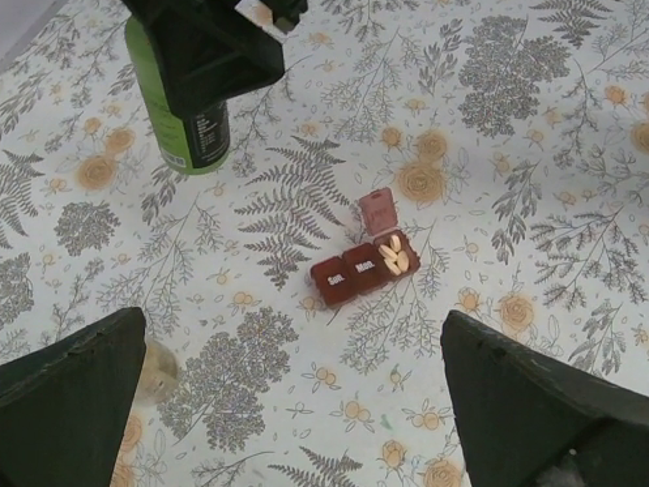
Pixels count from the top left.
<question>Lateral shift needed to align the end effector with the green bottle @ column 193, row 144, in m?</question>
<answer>0.063 m left</answer>
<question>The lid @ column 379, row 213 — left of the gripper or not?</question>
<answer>no</answer>
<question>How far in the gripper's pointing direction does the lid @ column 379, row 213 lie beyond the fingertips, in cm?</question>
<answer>21.7 cm</answer>
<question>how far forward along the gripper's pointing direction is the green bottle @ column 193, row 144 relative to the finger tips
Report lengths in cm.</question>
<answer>17.9 cm</answer>
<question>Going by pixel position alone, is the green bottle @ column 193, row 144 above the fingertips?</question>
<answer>yes</answer>
